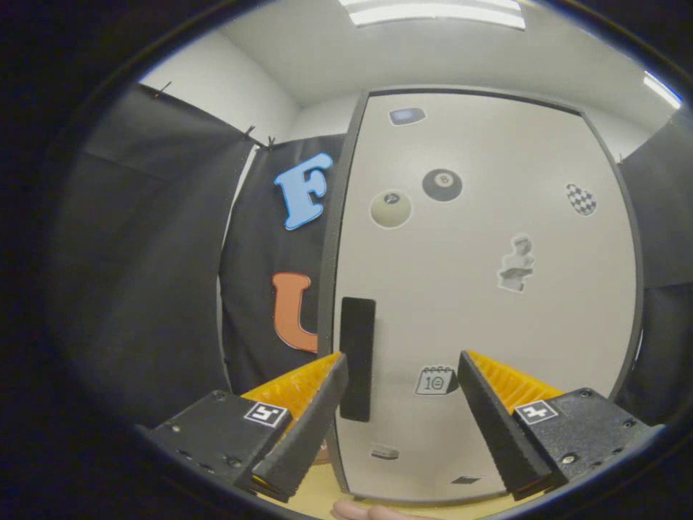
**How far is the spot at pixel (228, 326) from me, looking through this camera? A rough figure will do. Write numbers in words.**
ninety-nine centimetres

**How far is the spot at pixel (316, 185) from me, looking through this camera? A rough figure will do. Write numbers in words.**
one hundred eight centimetres

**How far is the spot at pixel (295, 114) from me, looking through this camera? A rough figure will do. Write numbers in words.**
one hundred ninety centimetres

